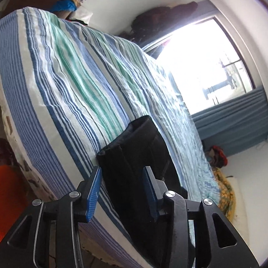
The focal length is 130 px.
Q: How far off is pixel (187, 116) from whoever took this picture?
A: 139.7 centimeters
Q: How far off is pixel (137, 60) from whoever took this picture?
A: 49.6 centimeters
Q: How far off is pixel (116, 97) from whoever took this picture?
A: 27.2 centimeters
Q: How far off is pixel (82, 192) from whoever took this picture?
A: 7.8 centimeters
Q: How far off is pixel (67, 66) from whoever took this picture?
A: 17.5 centimeters
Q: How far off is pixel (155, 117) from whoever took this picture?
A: 44.2 centimeters
